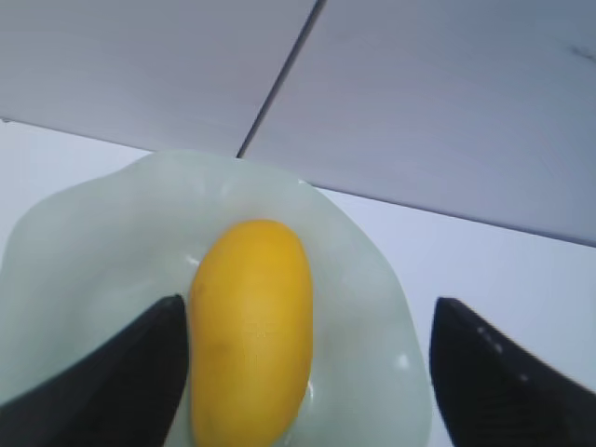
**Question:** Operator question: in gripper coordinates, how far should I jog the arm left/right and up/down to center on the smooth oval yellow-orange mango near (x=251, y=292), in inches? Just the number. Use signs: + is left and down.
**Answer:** 1.0, 1.7

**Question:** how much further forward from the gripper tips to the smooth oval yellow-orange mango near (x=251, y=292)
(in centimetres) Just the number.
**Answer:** 8.9

